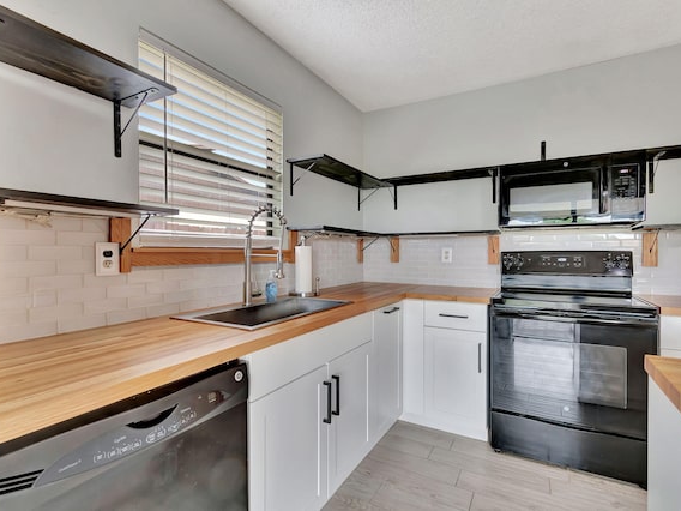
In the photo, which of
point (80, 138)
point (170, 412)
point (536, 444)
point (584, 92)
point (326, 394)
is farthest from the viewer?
point (584, 92)

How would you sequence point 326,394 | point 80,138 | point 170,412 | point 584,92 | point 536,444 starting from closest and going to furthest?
point 170,412, point 80,138, point 326,394, point 536,444, point 584,92

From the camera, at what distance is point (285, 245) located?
2268mm

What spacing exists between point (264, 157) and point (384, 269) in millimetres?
1497

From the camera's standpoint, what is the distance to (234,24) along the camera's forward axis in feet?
6.24

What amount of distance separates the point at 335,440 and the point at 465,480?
77cm

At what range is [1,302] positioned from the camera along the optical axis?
1.11 meters

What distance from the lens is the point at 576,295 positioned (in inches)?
88.9

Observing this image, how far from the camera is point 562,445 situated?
6.28ft

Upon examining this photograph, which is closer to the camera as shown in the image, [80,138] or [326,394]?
[80,138]

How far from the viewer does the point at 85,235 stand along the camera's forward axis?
4.28 feet

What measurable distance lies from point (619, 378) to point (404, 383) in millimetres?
1204

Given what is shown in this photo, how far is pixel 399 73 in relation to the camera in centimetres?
254

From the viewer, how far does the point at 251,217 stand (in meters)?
1.92

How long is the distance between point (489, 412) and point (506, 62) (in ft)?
7.49

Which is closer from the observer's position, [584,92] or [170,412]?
[170,412]

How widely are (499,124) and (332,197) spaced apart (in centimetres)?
141

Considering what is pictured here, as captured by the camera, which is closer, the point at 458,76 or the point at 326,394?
the point at 326,394

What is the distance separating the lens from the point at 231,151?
190 cm

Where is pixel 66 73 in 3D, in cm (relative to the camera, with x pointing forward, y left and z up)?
(116, 88, 58)

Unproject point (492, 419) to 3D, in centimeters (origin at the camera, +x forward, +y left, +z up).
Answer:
(210, -91, -98)

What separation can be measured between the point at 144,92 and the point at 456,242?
229 cm

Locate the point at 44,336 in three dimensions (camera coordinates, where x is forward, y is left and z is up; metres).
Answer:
(1.20, 0.97, -0.27)
